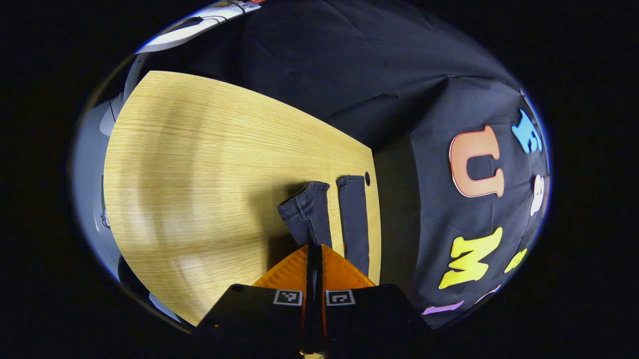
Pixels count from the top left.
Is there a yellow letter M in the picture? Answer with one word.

Yes

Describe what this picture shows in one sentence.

A gripper with orange fingers reaches toward a pair of dark pants on a light wooden table, with a black cloth decorated with colorful letters beside it.

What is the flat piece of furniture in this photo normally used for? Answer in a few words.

Putting things on

In this picture, how far from the camera is the table seen at (199, 164)? Report lengths in inches. Answer in JSON.

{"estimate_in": 4.8}

Estimate the distance between the camera and the spot at pixel (347, 165). Report lengths in inches. Answer in JSON.

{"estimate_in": 15.8}

